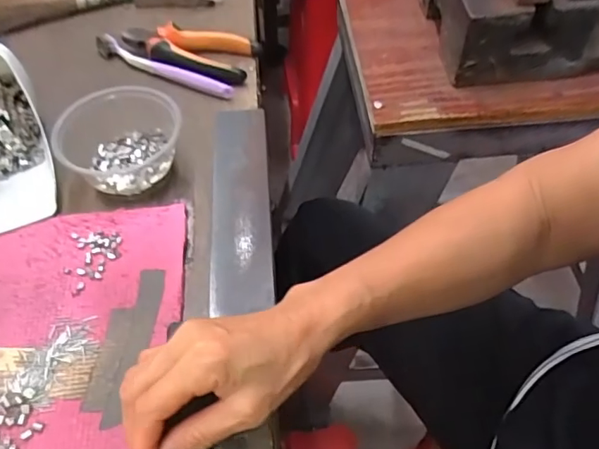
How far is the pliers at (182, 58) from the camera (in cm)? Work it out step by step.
Edges: (121, 36), (246, 78)
Actual span parallel to the image plane ~ 14.1 cm
Span in pixels = sqrt((246 - 121)**2 + (78 - 36)**2) = 132 px
Focal length ~ 520 px
Distance from the camera = focal length * actual span / span in pixels = 520 * 14.1 / 132 = 55.5 cm
